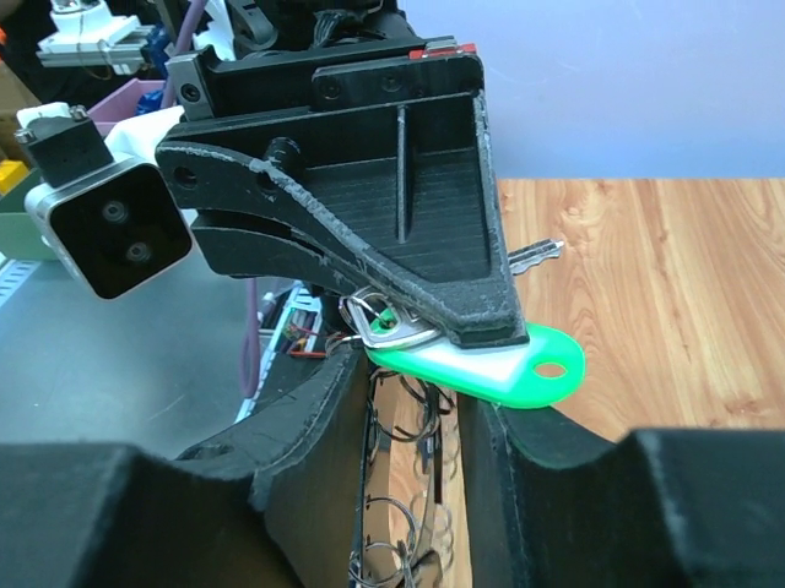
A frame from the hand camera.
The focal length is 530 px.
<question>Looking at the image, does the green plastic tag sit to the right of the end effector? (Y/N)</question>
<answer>Y</answer>
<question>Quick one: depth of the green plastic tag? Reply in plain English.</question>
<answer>Its depth is about 99 mm.</answer>
